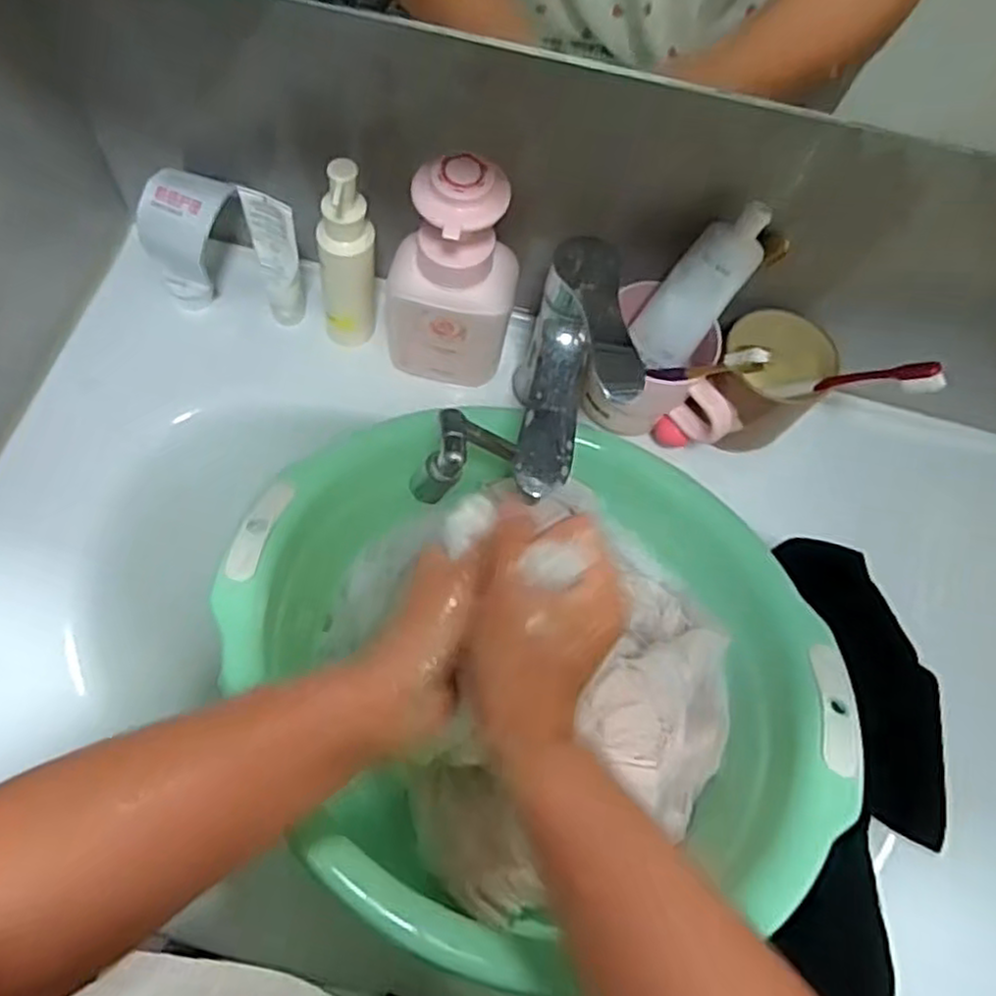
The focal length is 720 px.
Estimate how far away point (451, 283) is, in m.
0.492
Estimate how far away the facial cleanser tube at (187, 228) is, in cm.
58.7
